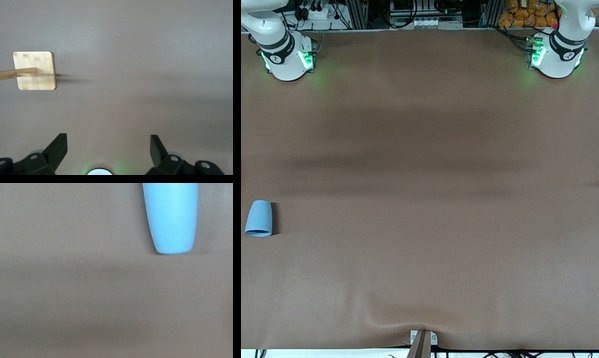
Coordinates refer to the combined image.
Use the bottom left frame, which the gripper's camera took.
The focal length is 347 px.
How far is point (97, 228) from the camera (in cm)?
53.7
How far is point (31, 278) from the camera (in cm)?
56.1
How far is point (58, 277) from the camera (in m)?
0.560
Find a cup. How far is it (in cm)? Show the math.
Position in the image: (172, 212)
Edge pixels: (146, 213), (197, 213)
Size in pixels = 197 - 146 = 51 px
True size ~ 7.1 cm
Depth = focal length * true size / size in pixels = 347 * 7.1 / 51 = 48.3 cm
